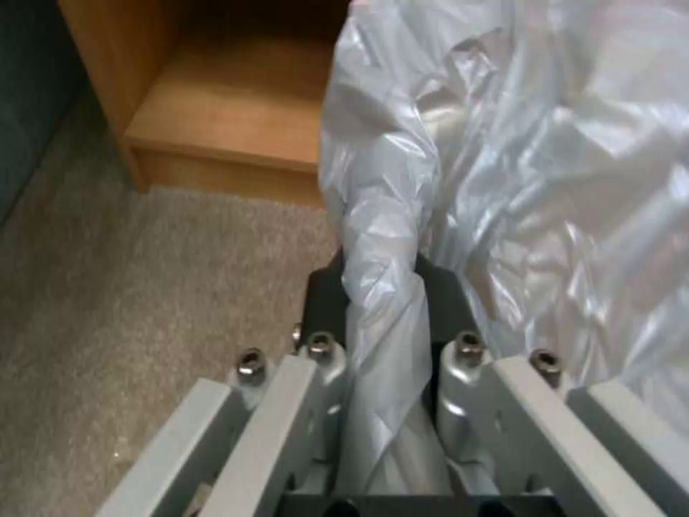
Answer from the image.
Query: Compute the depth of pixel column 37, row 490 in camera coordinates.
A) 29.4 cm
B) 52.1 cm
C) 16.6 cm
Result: A
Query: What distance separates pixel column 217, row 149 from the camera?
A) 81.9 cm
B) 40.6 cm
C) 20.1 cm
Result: B
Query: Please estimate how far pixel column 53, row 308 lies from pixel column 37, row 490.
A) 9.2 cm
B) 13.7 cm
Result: B
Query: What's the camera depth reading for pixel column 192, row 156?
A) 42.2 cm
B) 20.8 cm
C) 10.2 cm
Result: A
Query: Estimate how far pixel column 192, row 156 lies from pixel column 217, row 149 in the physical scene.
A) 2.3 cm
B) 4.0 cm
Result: B
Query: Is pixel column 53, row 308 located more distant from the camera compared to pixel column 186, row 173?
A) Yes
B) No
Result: B
